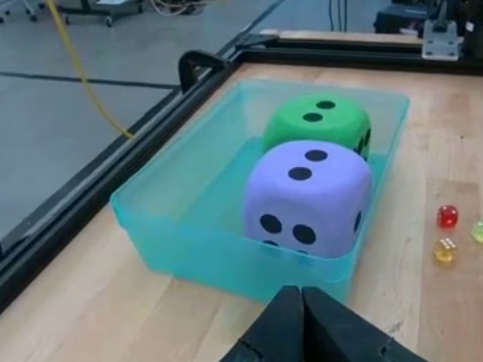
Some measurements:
Q: Determine whether the green die is within 40 centimetres of the end-effector fingertips. (yes/no)
A: yes
Q: Determine whether the translucent teal tray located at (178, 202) is within 23 centimetres of the end-effector fingertips. (yes/no)
A: no
